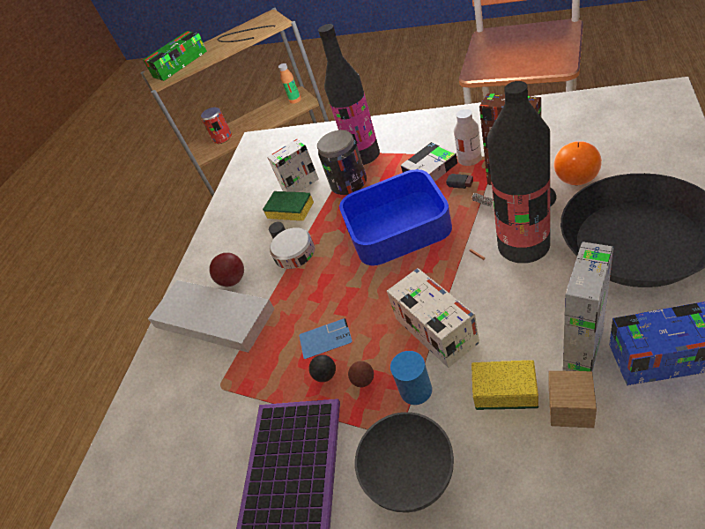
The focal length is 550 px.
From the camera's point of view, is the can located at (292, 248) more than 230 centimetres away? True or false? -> false
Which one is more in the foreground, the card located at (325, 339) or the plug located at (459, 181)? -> the card
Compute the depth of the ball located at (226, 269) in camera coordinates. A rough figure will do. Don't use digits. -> one hundred four centimetres
